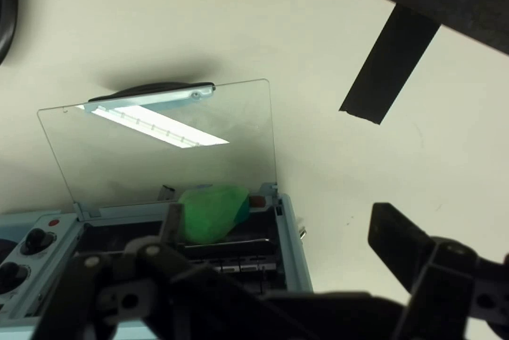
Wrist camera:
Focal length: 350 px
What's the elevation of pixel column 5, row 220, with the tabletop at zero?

0.7 inches

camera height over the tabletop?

15.0 inches

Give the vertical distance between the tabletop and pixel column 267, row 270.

3.3 inches

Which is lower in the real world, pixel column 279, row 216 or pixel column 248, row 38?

Pixel column 248, row 38

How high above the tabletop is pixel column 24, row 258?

4.3 inches

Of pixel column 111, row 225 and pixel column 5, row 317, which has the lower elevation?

Pixel column 111, row 225

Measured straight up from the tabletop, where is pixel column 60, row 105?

0.0 inches

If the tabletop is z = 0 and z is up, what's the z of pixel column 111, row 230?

1.7 inches

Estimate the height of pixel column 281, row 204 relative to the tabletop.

1.9 inches

